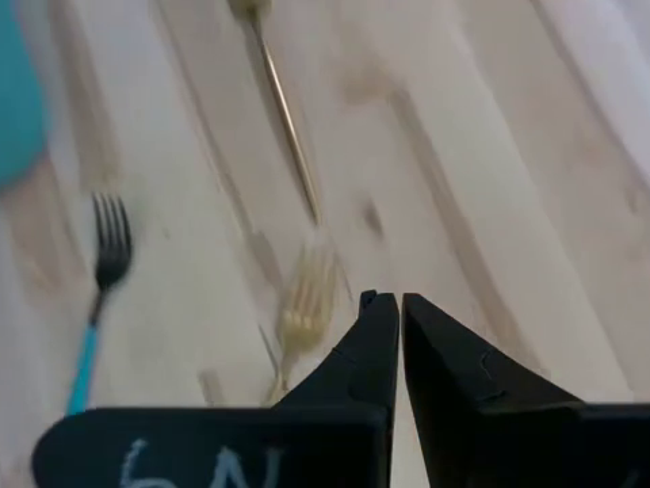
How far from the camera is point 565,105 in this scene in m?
0.237

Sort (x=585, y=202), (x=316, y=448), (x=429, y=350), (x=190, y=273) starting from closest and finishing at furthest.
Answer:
1. (x=316, y=448)
2. (x=429, y=350)
3. (x=585, y=202)
4. (x=190, y=273)

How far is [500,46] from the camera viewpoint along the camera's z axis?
0.247m

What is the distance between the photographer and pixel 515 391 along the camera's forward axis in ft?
0.198

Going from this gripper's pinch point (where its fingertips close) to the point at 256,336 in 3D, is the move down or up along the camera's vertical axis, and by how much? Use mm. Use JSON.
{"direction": "down", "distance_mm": 35}

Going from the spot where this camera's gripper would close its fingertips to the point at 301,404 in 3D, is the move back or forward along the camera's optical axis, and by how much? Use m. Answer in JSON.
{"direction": "back", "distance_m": 0.050}

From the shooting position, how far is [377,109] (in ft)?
0.840

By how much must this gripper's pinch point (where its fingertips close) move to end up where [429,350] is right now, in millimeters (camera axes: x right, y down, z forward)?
(-1, 2, -28)

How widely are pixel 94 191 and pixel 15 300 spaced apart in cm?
8.1

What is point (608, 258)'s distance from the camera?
22.5 cm

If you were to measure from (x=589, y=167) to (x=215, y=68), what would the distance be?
0.229 meters

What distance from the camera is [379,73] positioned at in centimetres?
25.8

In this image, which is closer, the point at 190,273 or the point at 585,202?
the point at 585,202

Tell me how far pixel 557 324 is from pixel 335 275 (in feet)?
0.407

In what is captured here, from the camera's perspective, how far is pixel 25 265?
0.284m

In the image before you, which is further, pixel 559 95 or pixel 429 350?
pixel 559 95

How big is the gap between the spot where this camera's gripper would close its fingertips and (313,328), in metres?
0.147

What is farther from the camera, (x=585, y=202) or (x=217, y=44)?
(x=217, y=44)

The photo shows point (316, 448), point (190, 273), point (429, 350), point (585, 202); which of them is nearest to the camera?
point (316, 448)

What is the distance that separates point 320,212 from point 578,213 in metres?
0.145

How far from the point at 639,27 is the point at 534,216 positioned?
127 mm

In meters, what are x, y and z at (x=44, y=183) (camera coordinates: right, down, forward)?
(-0.174, -0.038, 0.288)

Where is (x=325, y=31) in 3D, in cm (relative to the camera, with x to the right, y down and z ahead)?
(0.1, -12.9, 26.7)

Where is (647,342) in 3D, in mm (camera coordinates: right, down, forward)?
(171, 52, 217)

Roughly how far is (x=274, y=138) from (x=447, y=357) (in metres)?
0.215

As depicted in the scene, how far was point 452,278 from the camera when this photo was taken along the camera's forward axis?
0.784 feet

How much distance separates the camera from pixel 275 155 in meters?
0.264
